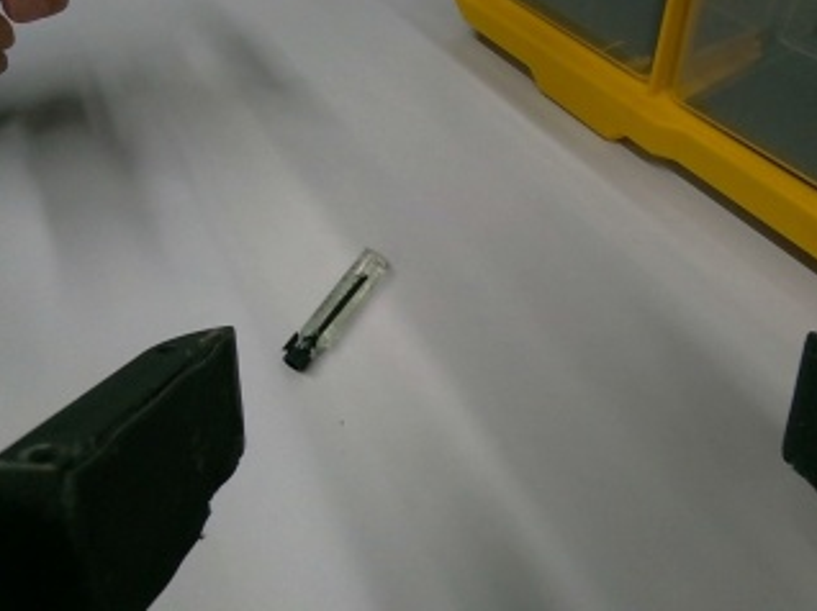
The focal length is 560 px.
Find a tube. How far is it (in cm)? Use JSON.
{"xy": [337, 309], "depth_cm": 19.9}
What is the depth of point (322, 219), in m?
0.24
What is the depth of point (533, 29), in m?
0.26
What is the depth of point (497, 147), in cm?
25.2
